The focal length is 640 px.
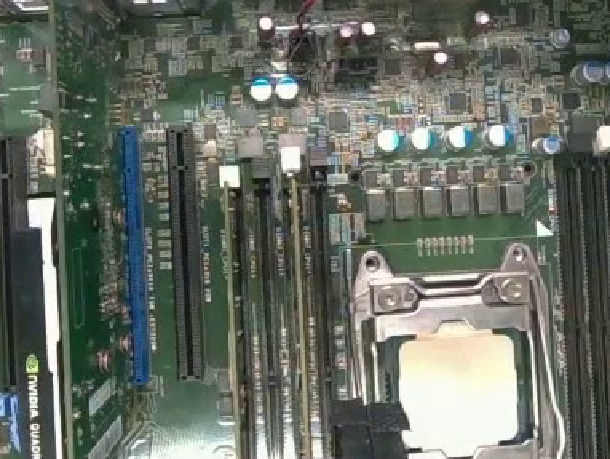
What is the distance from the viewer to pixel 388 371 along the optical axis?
0.770 feet

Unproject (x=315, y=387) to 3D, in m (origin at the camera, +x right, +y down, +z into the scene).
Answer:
(0.004, 0.058, 0.237)

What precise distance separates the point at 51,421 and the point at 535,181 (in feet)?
0.60

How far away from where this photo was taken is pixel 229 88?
234 millimetres

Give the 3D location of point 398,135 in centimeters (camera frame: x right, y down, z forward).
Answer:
(3.4, -3.4, 22.6)

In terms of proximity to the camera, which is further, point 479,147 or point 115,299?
point 479,147

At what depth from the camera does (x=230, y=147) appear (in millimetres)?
235

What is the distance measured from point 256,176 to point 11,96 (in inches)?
3.84

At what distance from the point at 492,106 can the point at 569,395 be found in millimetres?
114

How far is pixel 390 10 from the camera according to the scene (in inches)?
9.19

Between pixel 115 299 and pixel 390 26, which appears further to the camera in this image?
pixel 390 26

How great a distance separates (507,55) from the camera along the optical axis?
0.24 m

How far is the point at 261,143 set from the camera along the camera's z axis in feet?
0.75

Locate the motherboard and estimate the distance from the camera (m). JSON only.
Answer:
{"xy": [457, 64], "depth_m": 0.236}

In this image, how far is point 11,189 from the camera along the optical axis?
0.23 metres

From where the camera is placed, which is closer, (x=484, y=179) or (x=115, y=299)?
(x=115, y=299)

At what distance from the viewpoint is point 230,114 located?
0.23 m

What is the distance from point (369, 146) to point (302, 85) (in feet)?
0.11
